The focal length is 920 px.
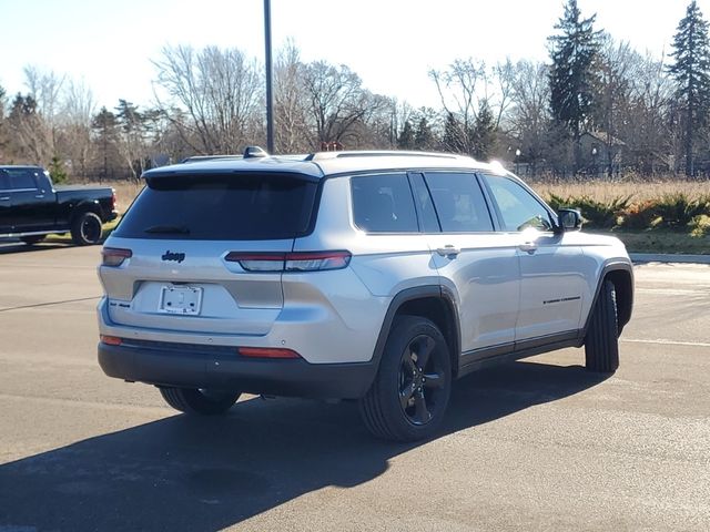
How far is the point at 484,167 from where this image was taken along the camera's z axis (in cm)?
695

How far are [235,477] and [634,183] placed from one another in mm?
25810

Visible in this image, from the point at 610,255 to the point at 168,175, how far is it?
3.94 m

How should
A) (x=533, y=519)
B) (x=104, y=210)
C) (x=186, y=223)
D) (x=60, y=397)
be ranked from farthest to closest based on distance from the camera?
(x=104, y=210) → (x=60, y=397) → (x=186, y=223) → (x=533, y=519)

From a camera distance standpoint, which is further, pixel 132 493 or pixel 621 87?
pixel 621 87

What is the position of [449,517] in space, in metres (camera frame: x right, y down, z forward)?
(0.47, 1.25, 4.59)

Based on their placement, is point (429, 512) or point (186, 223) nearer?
point (429, 512)

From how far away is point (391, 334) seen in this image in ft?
18.7

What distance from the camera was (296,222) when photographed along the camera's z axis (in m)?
5.30

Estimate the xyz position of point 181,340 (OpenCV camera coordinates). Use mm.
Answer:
(-1022, 441, 5434)

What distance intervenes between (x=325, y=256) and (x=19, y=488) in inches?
84.5

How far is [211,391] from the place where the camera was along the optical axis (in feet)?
22.1

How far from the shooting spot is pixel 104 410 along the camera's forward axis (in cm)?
688

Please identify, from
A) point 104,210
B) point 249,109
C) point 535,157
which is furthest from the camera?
point 535,157

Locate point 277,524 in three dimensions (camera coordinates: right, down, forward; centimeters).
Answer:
(-38, 127, 453)

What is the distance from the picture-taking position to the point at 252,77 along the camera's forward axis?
184 feet

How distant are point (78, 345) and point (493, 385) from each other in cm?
454

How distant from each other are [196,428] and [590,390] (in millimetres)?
3083

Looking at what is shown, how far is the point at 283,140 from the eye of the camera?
41.3 meters

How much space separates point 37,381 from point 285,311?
3.66 metres

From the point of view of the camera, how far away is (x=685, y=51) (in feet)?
247

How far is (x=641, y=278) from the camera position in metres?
15.8

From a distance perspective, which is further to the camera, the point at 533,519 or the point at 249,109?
the point at 249,109
